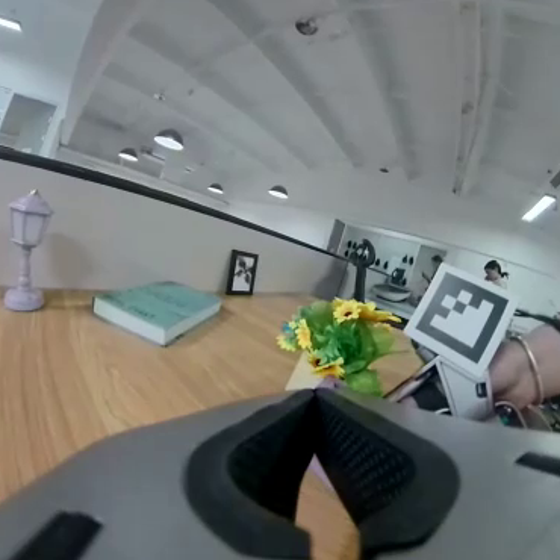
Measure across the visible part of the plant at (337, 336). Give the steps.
Actual span: about 9.7 cm
Edge pixels: (326, 376), (349, 300)
Span in pixels = sqrt((349 - 326)^2 + (376 - 300)^2) = 79 px
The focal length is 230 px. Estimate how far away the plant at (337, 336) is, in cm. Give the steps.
Depth = focal length * actual span / span in pixels = 230 * 9.7 / 79 = 28.2 cm
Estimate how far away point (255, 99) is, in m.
3.456
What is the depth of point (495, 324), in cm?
12.5
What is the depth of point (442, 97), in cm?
235.5
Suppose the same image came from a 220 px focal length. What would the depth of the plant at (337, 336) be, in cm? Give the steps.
Depth = focal length * actual span / span in pixels = 220 * 9.7 / 79 = 27.0 cm
